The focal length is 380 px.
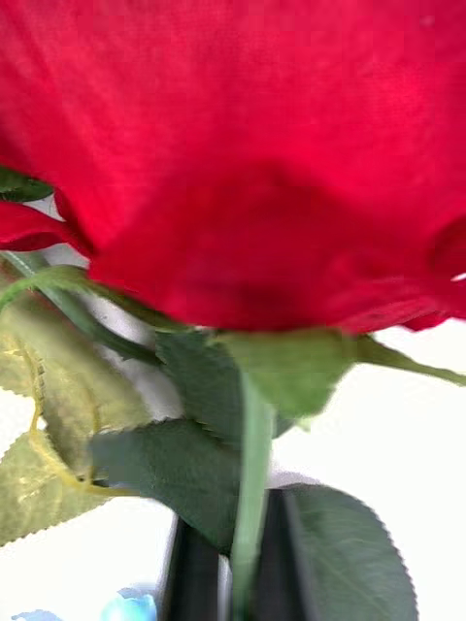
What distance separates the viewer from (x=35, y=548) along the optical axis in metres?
0.127

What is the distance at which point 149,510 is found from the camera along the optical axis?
4.63 inches

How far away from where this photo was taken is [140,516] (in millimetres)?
119

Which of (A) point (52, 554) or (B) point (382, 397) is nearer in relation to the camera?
(B) point (382, 397)

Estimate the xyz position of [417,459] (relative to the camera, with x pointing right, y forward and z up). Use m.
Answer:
(0.051, 0.102, -0.040)

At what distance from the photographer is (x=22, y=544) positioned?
0.127m

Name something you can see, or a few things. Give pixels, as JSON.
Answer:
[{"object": "bloom", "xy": [252, 146]}]

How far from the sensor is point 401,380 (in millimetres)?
99

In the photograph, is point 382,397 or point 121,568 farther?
point 121,568

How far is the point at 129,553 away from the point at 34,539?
0.108ft

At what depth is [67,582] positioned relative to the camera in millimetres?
129

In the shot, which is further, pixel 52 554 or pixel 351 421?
pixel 52 554

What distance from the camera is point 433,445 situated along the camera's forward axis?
0.330 ft

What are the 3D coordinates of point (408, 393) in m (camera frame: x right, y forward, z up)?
(0.047, 0.099, -0.021)

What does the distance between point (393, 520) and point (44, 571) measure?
0.380 ft

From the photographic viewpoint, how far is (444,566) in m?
0.106

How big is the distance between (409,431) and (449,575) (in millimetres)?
45
